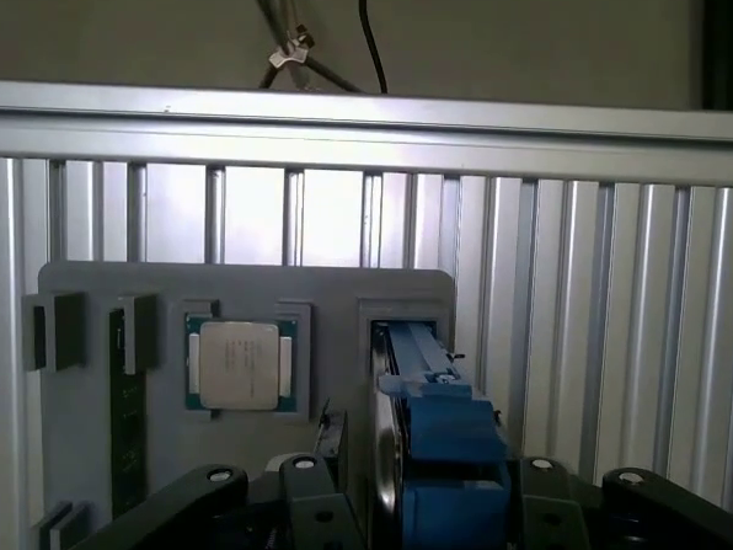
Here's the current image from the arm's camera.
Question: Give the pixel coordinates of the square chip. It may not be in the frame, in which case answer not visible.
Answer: <237, 366>

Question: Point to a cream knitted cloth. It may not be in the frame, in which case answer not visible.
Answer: not visible

